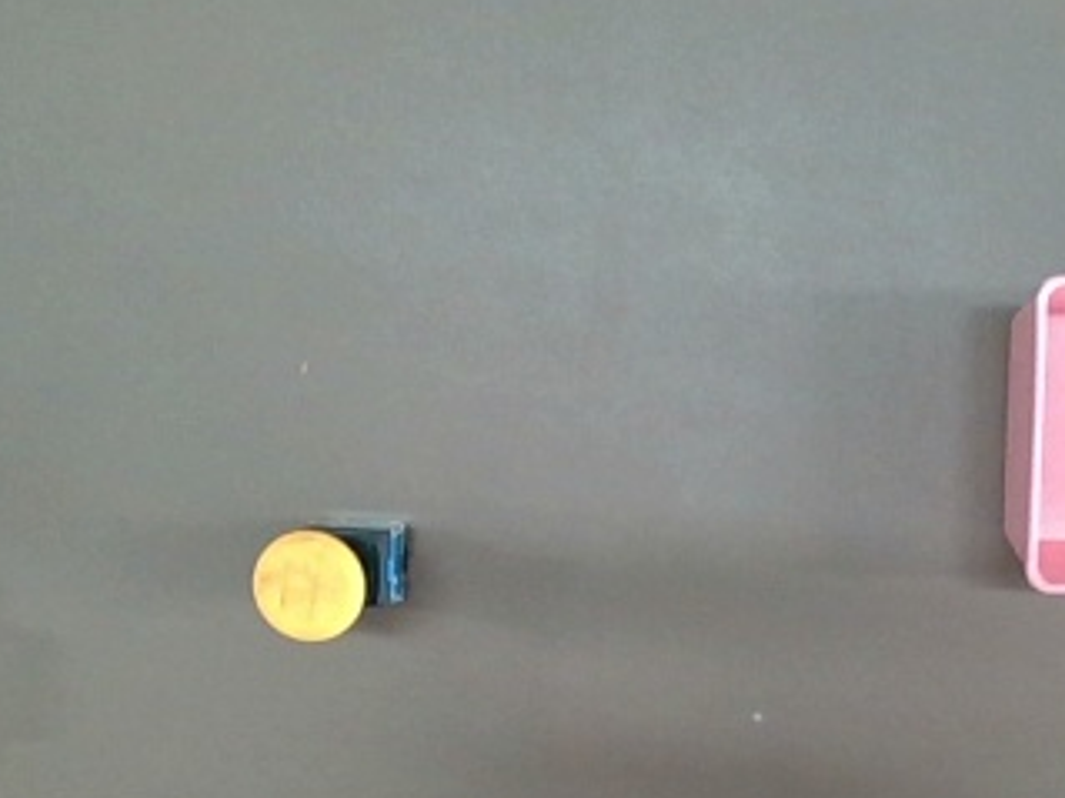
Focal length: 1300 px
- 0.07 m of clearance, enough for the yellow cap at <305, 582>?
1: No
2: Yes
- 2: Yes
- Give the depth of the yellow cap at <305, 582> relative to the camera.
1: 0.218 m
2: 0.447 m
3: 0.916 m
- 2: 0.447 m
